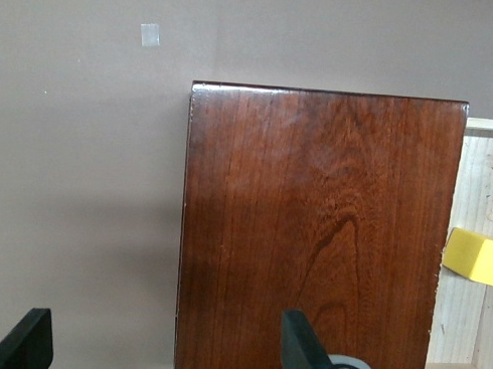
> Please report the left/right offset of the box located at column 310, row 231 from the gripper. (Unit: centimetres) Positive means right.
+12.2
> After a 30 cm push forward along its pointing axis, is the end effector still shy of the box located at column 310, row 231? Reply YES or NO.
NO
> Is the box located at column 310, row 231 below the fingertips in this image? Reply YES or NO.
NO
